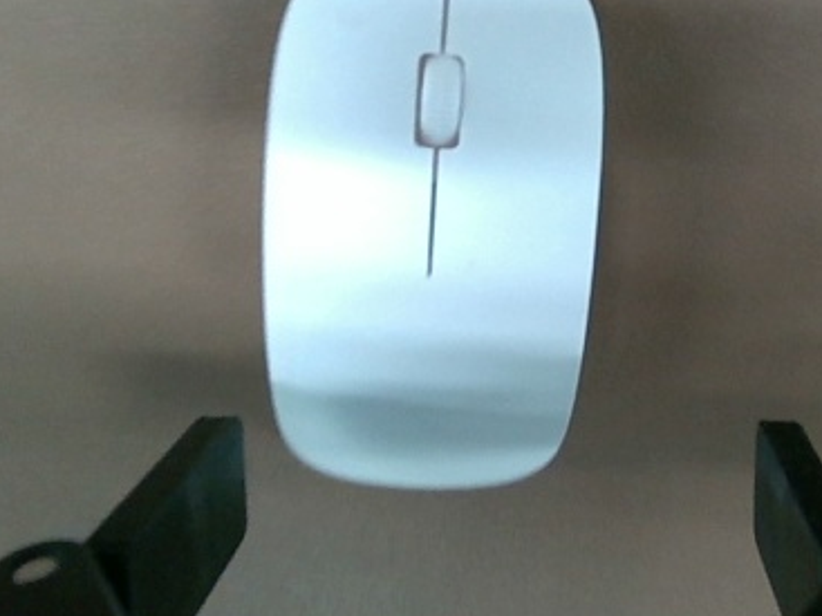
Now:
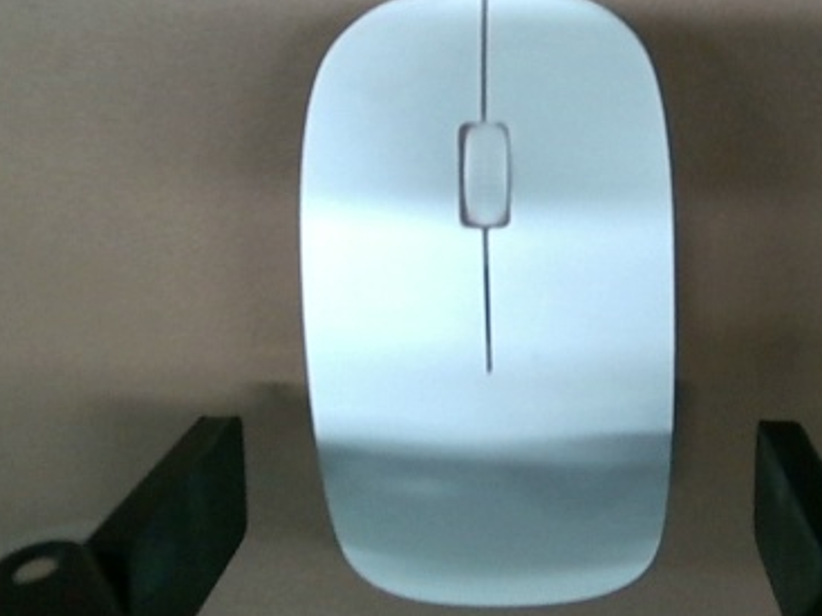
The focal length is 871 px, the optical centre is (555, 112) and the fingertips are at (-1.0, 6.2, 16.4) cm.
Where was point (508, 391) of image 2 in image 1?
[444, 292]
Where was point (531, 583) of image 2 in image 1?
[445, 470]
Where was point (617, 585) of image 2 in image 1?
[521, 475]
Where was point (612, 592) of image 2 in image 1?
[517, 481]
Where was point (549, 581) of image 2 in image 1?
[461, 469]
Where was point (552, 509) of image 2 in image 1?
[471, 406]
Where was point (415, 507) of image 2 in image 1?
[349, 405]
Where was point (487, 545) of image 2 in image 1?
[410, 435]
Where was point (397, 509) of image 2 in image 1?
[334, 408]
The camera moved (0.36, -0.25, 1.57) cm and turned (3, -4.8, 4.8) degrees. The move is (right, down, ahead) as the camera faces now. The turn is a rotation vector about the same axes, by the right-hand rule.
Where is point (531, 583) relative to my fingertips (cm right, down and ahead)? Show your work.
In image 1: (445, 470)
Lens distortion: small
With the camera's turn undone = (445, 470) rotated by (-3, 4.8, -4.8) degrees = (549, 527)
Parallax in y = 527 − 583 = -56 px
Pixels from centre = 527 − 112 = 415 px
Depth = (focal length × move down − pixels from centre × move ahead) ÷ parallax = (871 × (-0.25) − 415 × 1.57) ÷ (-56) = (-217.75 − 651.55) ÷ (-56) = -869.3 ÷ (-56) = 15.5 cm
Right of the camera = (x − centre x) × depth ÷ focal length = (531 − 555) × 15.5 ÷ 871 = -0.4 cm
Down from the camera = (y − centre y) × depth ÷ focal length = (583 − 112) × 15.5 ÷ 871 = 8.4 cm
From the fingertips = (right, down, depth) − fingertips = (-0.4, 8.4, 15.5) − (-1.0, 6.2, 16.4) = (0.6, 2.2, -0.9) cm
Would closing now pinch that exact spot? no
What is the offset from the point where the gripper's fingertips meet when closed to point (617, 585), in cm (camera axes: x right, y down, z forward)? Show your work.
In image 1: (521, 475)
Lens distortion: small
With the camera's turn undone = (521, 475) rotated by (-3, 4.8, -4.8) degrees = (627, 529)
Parallax in y = 529 − 585 = -56 px
Pixels from centre = 529 − 112 = 417 px
Depth = (focal length × move down − pixels from centre × move ahead) ÷ parallax = (871 × (-0.25) − 417 × 1.57) ÷ (-56) = (-217.75 − 654.69) ÷ (-56) = -872.44 ÷ (-56) = 15.6 cm
Right of the camera = (x − centre x) × depth ÷ focal length = (617 − 555) × 15.6 ÷ 871 = 1.1 cm
Down from the camera = (y − centre y) × depth ÷ focal length = (585 − 112) × 15.6 ÷ 871 = 8.5 cm
From the fingertips = (right, down, depth) − fingertips = (1.1, 8.5, 15.6) − (-1.0, 6.2, 16.4) = (2.1, 2.3, -0.8) cm
Would closing now pinch that exact spot? no
